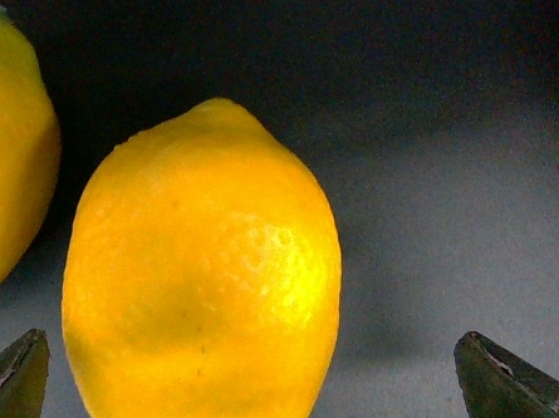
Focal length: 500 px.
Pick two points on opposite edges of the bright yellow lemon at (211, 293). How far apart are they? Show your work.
Actual size: about 6.0 cm
Edges: (66, 266), (340, 318)
Size in pixels = sqrt((340 - 66)^2 + (318 - 266)^2) = 279 px
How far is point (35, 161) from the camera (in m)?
0.124
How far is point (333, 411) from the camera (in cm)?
15.1
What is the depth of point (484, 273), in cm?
14.5
